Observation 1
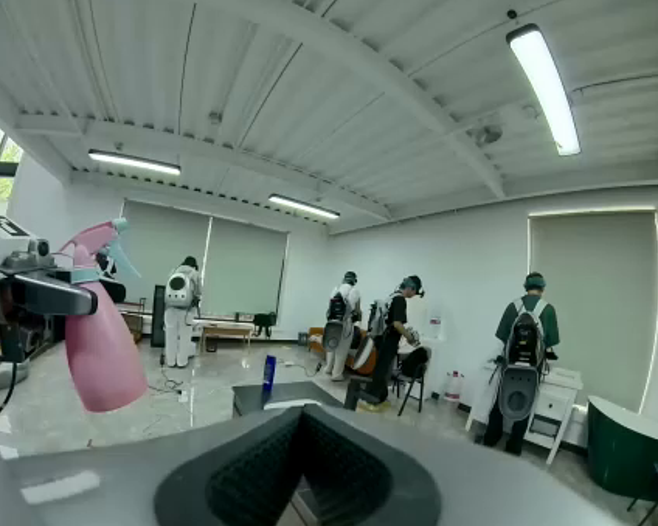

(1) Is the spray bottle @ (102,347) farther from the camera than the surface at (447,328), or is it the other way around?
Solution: the surface at (447,328)
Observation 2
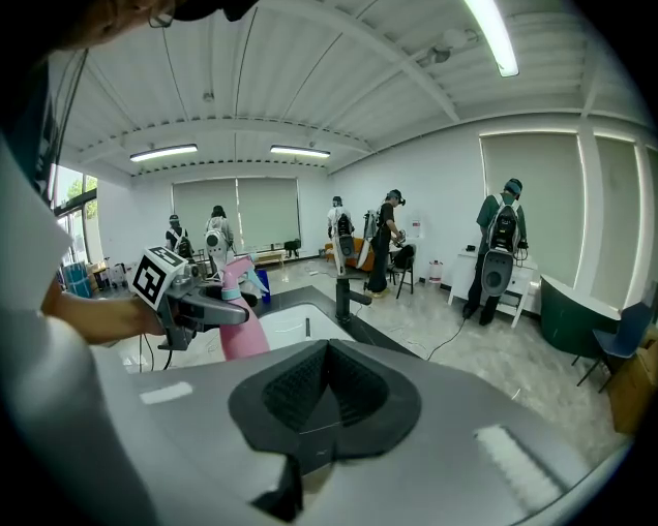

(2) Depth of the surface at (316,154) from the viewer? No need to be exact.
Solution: 2.8 m
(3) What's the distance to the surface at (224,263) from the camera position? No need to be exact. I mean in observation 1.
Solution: 4.6 m
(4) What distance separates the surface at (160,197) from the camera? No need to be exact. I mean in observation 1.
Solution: 3.9 m
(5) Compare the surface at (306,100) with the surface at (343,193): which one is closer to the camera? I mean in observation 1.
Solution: the surface at (306,100)
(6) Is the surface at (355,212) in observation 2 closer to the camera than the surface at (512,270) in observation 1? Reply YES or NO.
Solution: NO
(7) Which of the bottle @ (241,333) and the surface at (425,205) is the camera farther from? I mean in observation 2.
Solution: the surface at (425,205)
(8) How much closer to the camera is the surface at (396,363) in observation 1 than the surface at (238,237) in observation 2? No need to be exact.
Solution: 0.9 m
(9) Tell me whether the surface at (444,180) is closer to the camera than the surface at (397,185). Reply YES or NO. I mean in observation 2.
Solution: YES
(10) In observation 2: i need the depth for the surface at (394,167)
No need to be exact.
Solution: 2.9 m
